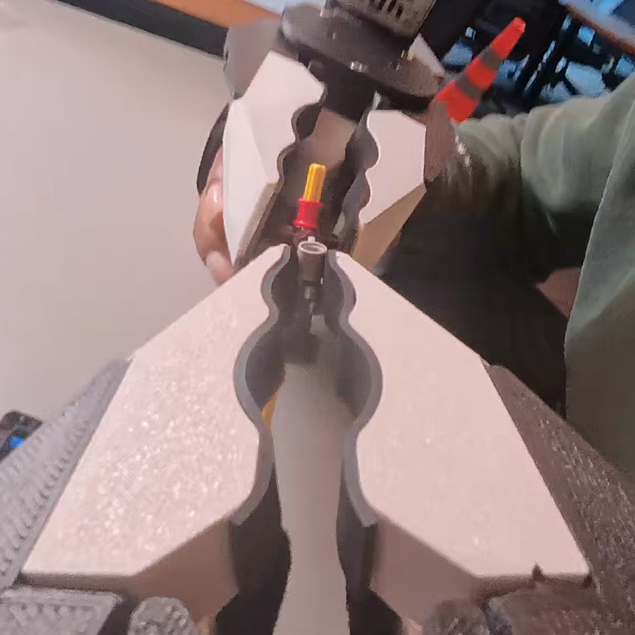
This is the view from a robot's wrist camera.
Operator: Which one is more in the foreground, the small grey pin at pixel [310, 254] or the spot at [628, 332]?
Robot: small grey pin at pixel [310, 254]
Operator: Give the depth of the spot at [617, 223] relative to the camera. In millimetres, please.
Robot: 347
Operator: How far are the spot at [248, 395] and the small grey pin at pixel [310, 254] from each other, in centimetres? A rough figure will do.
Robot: 6
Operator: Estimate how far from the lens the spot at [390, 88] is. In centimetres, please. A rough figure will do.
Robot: 23
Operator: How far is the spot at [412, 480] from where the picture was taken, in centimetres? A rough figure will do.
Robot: 8
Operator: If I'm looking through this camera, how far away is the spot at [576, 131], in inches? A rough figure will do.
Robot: 16
